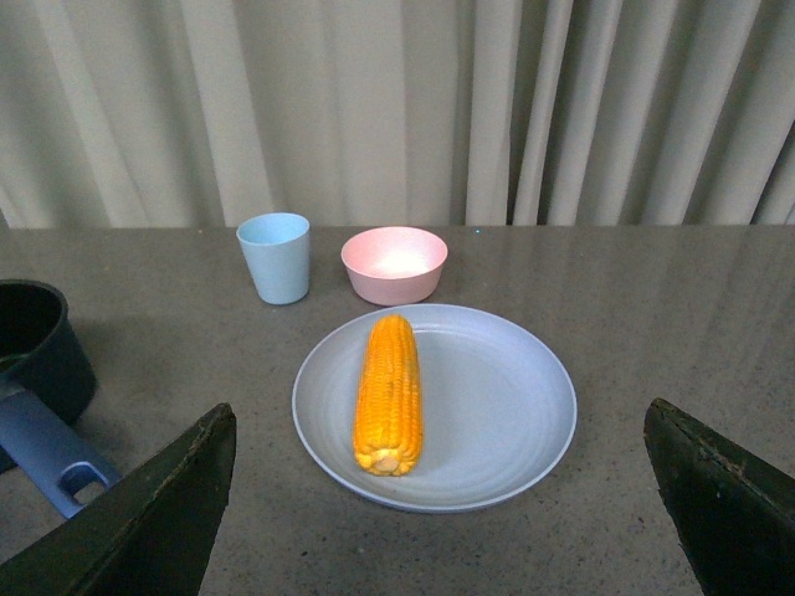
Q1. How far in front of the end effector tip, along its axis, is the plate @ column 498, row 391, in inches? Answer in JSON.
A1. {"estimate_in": 9.9}

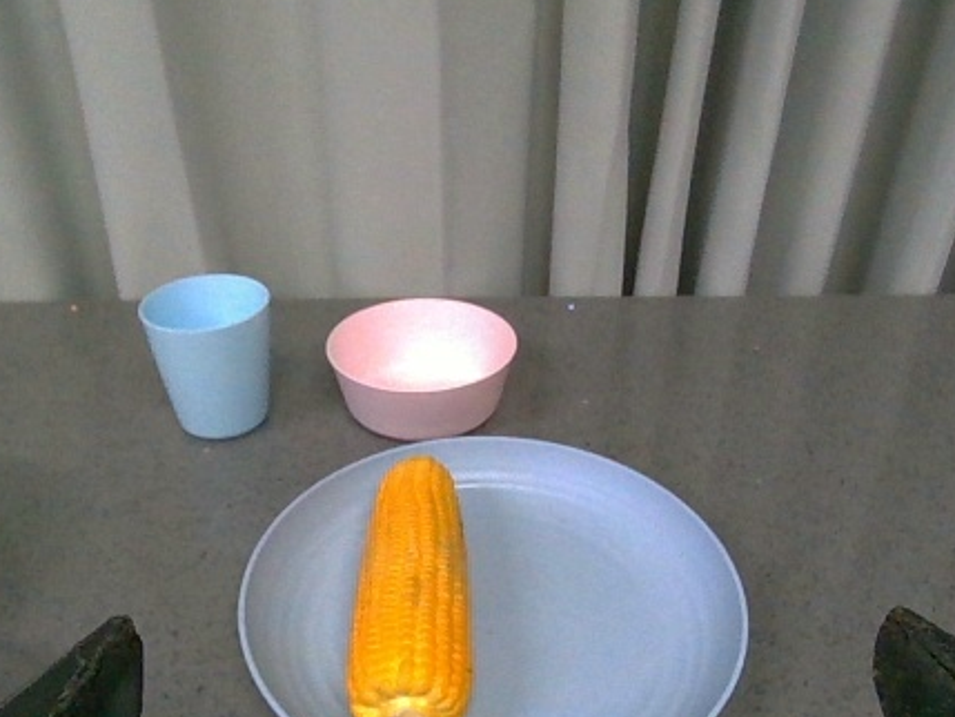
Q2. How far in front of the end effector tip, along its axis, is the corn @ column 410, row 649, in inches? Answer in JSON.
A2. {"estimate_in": 7.1}

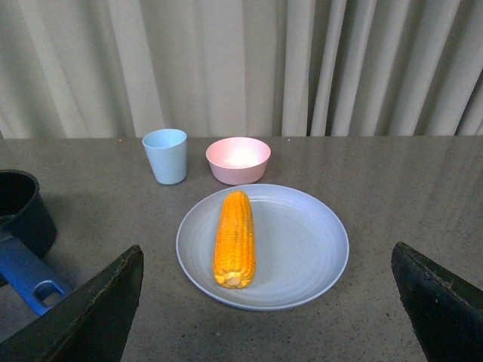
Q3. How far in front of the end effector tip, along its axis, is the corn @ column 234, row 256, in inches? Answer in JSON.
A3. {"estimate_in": 7.1}

